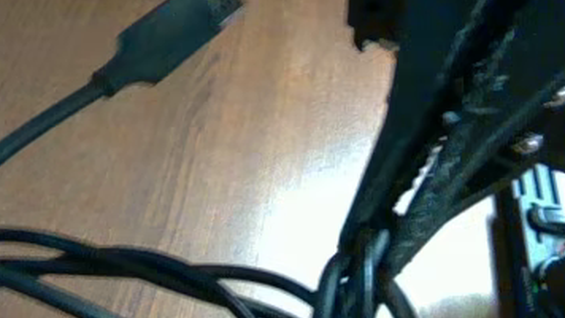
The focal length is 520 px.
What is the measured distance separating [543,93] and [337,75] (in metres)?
0.463

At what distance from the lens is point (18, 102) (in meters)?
0.423

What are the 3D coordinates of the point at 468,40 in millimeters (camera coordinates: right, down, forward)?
(45, -29, 138)

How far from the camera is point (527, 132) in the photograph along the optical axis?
158 mm

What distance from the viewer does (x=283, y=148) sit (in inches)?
19.71

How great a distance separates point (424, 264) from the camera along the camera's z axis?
0.487m

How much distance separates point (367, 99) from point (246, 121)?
14.9 centimetres

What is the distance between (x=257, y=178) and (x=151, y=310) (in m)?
0.158

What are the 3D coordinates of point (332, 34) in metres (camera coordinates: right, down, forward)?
(0.054, -0.141, 0.620)

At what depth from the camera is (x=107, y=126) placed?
0.442 m

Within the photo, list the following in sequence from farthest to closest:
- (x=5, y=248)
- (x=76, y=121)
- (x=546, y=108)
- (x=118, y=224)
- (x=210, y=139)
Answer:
(x=210, y=139)
(x=76, y=121)
(x=118, y=224)
(x=5, y=248)
(x=546, y=108)

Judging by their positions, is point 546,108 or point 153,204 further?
point 153,204

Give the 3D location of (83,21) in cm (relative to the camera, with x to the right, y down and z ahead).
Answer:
(-19.6, -13.5, 49.8)

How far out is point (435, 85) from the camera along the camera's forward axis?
13.3 centimetres

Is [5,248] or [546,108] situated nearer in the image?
[546,108]

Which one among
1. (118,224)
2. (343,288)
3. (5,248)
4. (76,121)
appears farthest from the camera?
(76,121)

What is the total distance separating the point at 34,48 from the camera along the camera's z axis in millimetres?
459

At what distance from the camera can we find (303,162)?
1.643 ft

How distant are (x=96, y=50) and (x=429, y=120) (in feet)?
1.378

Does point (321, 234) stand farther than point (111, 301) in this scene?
Yes

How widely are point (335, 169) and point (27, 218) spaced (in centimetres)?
28.4

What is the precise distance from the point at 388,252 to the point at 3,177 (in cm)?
35.1

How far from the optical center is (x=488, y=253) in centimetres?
52.3
